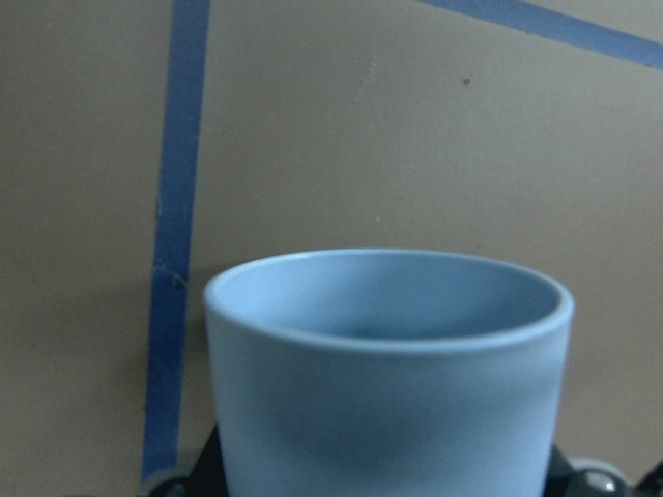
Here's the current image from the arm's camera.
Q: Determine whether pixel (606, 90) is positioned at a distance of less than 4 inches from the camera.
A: no
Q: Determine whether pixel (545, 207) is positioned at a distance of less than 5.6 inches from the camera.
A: no
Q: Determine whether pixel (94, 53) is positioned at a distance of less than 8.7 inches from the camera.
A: yes
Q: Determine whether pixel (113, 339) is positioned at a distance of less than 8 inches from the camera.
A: yes
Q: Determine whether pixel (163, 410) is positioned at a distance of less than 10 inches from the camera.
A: yes
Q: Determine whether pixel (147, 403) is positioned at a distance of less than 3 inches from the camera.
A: no
